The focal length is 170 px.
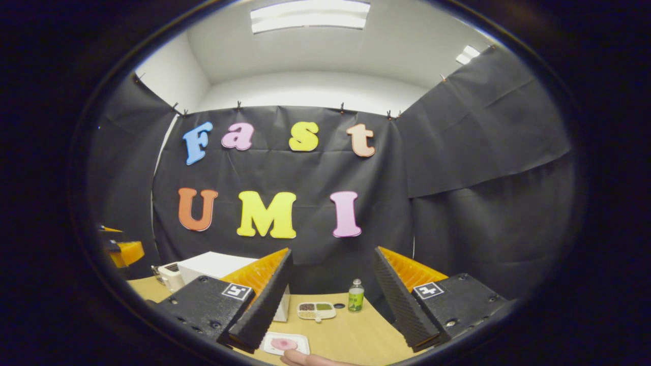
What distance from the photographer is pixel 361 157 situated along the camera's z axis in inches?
40.46

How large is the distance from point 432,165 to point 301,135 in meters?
0.85

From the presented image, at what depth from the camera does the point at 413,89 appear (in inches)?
72.36

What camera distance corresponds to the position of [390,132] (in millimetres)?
1108

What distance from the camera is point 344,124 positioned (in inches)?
43.22

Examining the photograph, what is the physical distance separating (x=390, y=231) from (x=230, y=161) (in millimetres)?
1137

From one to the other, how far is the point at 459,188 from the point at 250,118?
1.40 metres

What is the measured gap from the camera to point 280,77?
1.56 meters

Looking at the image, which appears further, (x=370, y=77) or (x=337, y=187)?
(x=370, y=77)

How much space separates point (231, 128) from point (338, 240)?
111.1cm

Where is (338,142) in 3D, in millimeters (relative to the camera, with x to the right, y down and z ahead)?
(73, -328, 1044)

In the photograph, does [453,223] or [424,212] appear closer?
[453,223]

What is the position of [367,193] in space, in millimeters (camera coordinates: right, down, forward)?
(242, 54, 947)

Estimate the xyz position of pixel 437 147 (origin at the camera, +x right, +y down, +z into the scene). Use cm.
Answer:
(62.8, -24.8, 74.8)

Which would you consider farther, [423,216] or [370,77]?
[370,77]

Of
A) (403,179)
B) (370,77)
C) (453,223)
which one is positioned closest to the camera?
(453,223)

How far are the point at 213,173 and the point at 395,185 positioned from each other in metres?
1.19

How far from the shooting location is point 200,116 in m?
0.88

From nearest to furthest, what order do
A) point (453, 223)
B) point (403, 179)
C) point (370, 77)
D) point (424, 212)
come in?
1. point (453, 223)
2. point (424, 212)
3. point (403, 179)
4. point (370, 77)

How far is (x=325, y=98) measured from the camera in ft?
4.69

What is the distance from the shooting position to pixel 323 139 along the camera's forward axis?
1050 mm

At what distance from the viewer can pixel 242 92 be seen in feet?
4.63

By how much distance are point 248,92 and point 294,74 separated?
0.66 m
